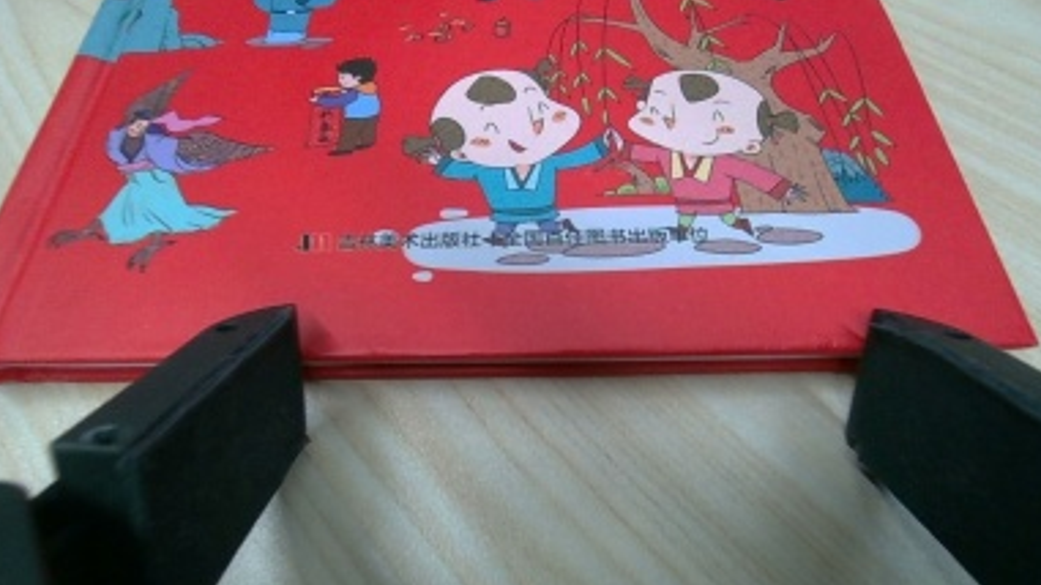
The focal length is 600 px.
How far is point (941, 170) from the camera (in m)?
0.104
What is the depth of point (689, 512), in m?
0.092
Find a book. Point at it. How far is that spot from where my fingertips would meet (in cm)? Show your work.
Where the fingertips would meet: pixel (562, 318), depth ≈ 11.2 cm
Book: pixel (553, 165), depth ≈ 10.3 cm
Ahead = object depth - fingertip depth = 10.3 - 11.2 = -0.9 cm
Right of the fingertips ≈ -0.2 cm
Down from the fingertips ≈ -2.7 cm
Distance = sqrt(ahead^2 + right^2 + down^2) = sqrt((-0.9)^2 + (-0.2)^2 + (-2.7)^2) = 2.9 cm
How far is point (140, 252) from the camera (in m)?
0.098
